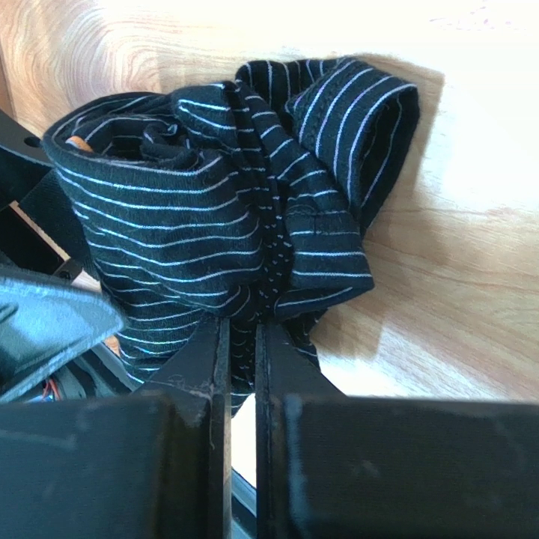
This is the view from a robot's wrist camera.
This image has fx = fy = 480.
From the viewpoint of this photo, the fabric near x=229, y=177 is 11.8 centimetres away.
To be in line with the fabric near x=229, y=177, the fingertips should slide 0.5 centimetres to the left.
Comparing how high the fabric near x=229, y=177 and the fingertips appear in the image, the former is higher.
